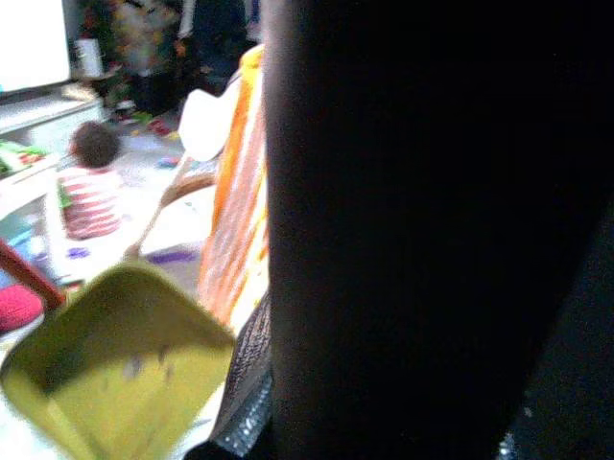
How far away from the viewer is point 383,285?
0.064 m

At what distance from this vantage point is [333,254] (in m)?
0.064

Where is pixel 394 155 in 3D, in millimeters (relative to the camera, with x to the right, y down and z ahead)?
(14, -11, 60)

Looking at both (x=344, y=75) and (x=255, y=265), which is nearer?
(x=344, y=75)

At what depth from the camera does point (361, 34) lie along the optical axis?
0.190 ft

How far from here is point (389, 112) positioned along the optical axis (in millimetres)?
60

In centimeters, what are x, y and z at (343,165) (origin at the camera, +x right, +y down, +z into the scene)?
(0.6, -0.9, 6.1)

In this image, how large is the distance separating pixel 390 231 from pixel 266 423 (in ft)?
0.135

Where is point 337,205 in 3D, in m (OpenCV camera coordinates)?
(0.005, -0.003, 0.062)

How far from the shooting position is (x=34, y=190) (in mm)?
1057

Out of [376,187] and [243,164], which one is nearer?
[376,187]

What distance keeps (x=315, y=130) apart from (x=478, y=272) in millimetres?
35

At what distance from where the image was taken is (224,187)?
0.990 m

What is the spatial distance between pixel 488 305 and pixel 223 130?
97.9 centimetres

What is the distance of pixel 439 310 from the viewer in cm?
6.4

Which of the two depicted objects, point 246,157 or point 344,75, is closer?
point 344,75

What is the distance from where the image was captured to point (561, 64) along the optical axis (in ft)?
0.183

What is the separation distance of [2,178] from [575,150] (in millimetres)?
1198

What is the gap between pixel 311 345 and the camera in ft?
0.226
